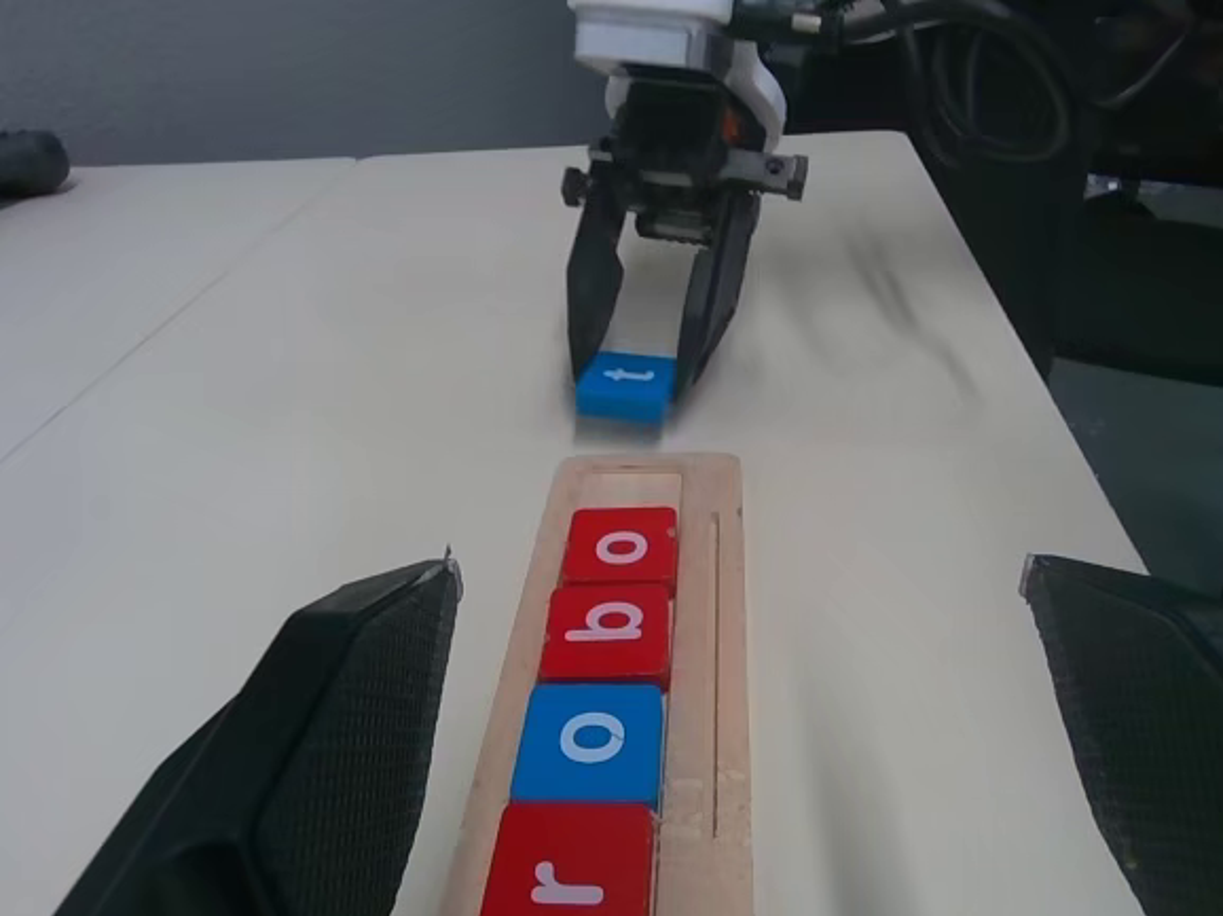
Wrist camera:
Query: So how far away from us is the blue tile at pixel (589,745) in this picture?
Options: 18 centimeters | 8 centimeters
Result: 18 centimeters
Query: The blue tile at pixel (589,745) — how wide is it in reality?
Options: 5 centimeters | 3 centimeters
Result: 3 centimeters
